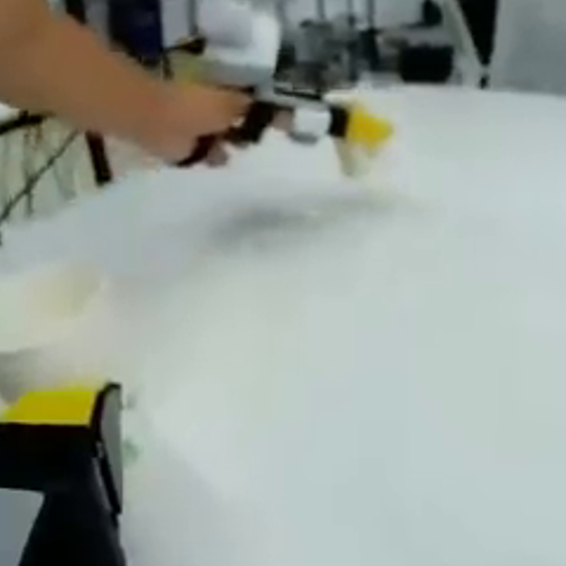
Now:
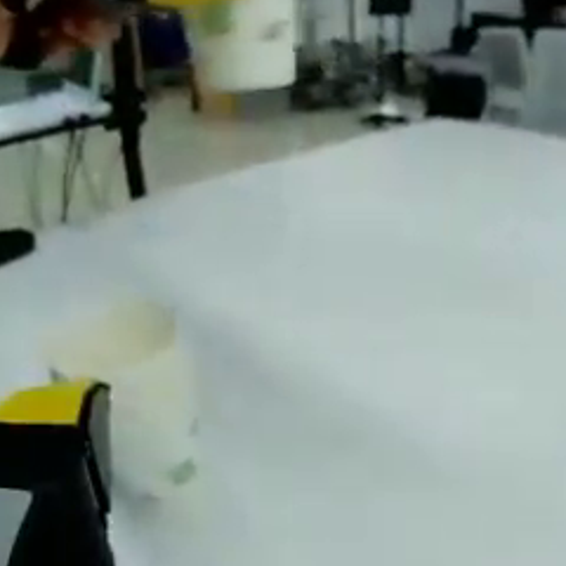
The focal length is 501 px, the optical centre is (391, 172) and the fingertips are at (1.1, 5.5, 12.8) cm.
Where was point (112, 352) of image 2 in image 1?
[33, 321]
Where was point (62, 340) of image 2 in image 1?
out of view
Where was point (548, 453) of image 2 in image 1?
[530, 422]
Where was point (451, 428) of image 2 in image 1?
[427, 396]
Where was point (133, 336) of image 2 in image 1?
[56, 302]
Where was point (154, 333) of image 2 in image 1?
[75, 297]
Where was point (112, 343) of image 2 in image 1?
[34, 311]
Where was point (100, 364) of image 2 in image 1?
[23, 334]
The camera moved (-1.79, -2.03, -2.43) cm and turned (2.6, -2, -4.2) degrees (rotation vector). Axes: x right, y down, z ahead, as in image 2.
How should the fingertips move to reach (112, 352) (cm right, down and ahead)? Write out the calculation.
In image 1: (33, 321)
Lens distortion: too large to triangulate
Depth ≈ 19.7 cm
Right of the camera ≈ -13.1 cm
Down from the camera ≈ 8.5 cm
Offset = (right, down, depth) − fingertips = (-13.1, 8.5, 19.7) − (1.1, 5.5, 12.8) = (-14.2, 3.0, 6.9) cm
Would closing now pinch that exact spot? no
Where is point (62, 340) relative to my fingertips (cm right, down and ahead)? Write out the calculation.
In image 1: out of view, so can't triangulate
Depth ≈ 19.1 cm
Right of the camera ≈ -15.7 cm
Down from the camera ≈ 8.0 cm
Offset = (right, down, depth) − fingertips = (-15.7, 8.0, 19.1) − (1.1, 5.5, 12.8) = (-16.8, 2.5, 6.3) cm
Would closing now pinch that exact spot? no
